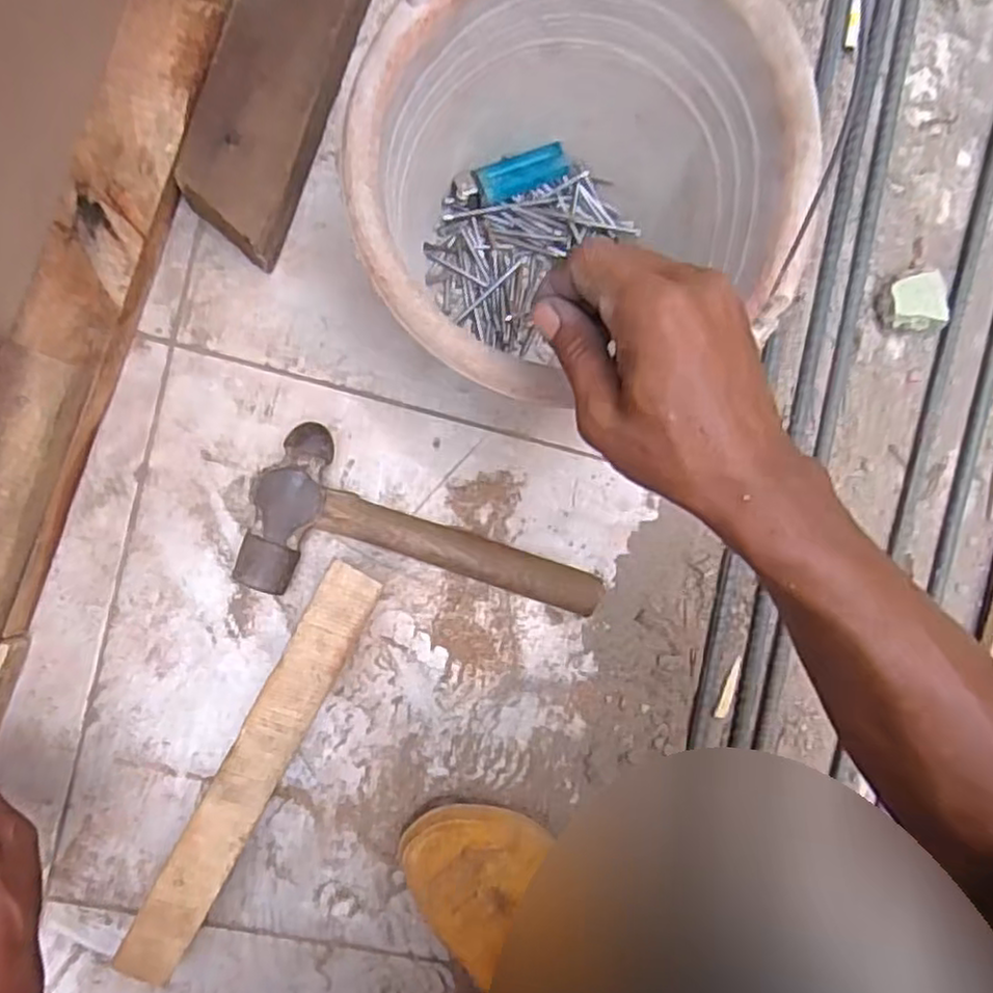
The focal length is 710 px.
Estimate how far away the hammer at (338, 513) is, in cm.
50.7
